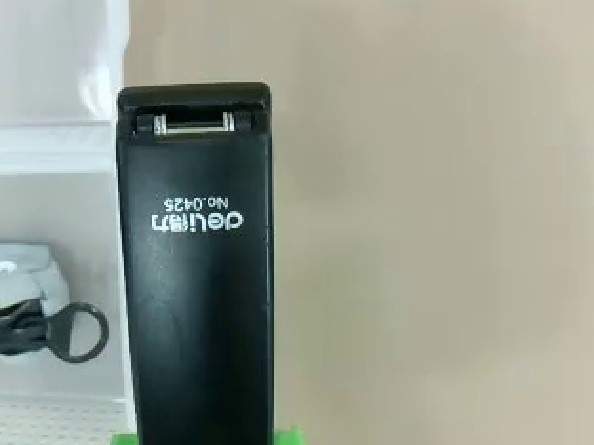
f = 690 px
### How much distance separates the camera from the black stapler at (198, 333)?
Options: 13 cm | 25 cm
13 cm

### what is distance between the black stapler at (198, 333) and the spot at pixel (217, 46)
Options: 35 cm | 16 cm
35 cm

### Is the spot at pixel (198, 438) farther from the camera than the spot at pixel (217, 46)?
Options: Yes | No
No

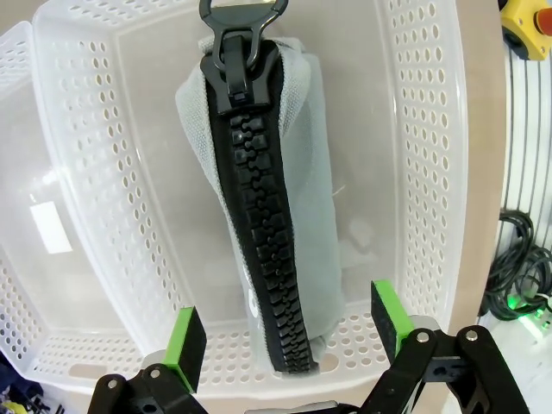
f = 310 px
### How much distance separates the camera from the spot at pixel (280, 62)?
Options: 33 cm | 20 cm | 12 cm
12 cm

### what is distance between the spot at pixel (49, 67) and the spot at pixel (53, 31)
2 cm

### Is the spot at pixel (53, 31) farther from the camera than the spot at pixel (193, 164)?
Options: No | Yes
No

